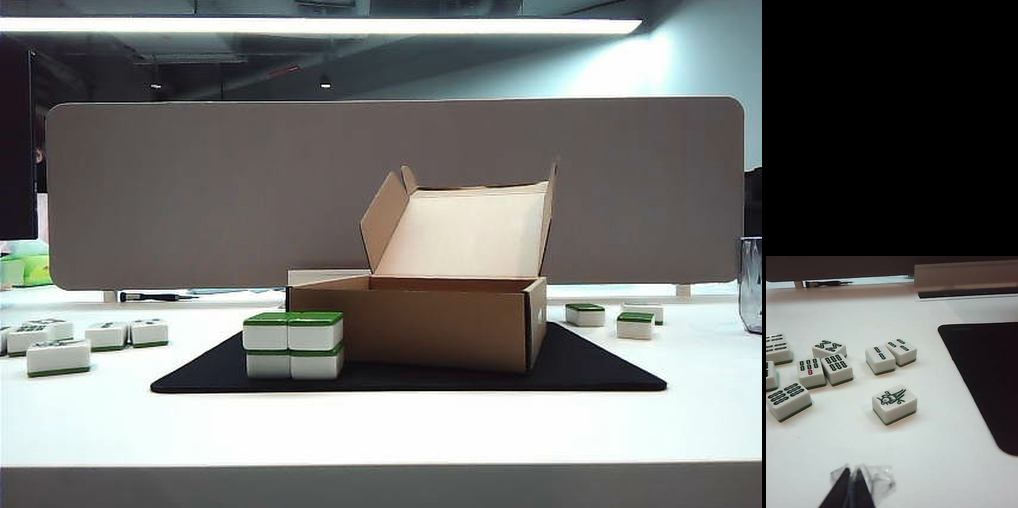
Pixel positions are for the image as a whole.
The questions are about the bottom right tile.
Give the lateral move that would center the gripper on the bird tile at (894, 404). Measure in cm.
right 2.9 cm
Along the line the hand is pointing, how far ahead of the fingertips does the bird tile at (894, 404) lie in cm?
15.2 cm
